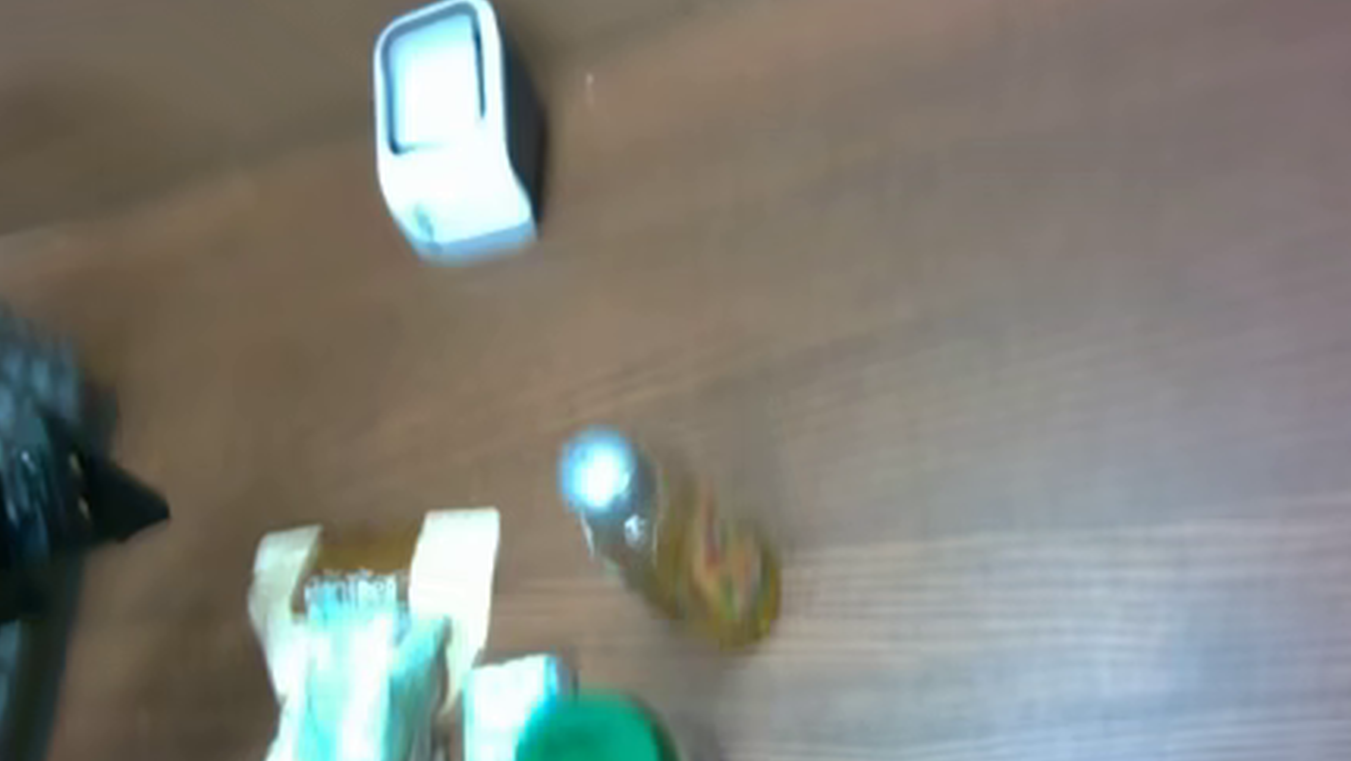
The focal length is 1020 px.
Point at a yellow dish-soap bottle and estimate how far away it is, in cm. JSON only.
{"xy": [689, 558], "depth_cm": 40.1}
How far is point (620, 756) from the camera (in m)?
0.402
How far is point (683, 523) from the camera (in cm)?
39.0
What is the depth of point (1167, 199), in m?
0.468
